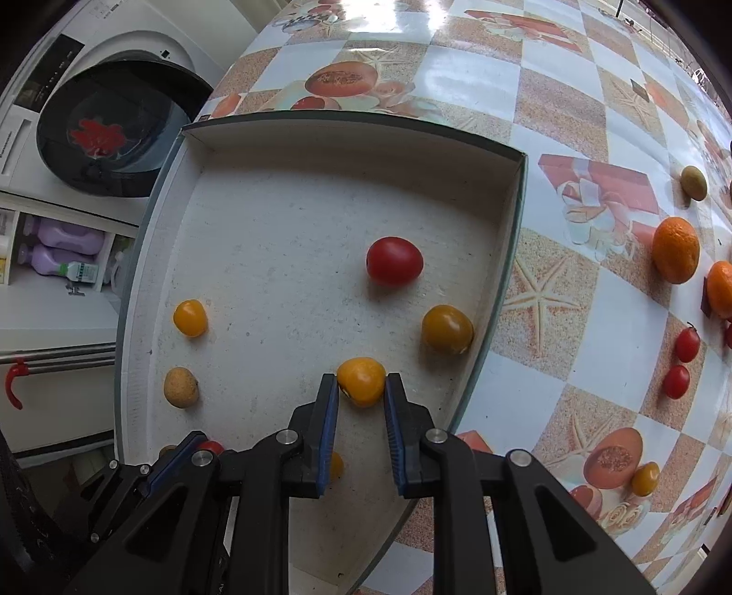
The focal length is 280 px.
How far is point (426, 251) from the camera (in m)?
0.129
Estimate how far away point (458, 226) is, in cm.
12.5
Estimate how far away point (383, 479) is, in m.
0.130
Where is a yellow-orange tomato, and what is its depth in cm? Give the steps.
Position in the image: (362, 381)
Edge pixels: (346, 360), (380, 399)
Size in the image = sqrt((380 - 346)^2 + (399 - 360)^2) = 52 px
Real size ≈ 2.2 cm
Depth = focal length * real size / size in the image = 280 * 2.2 / 52 = 11.8 cm
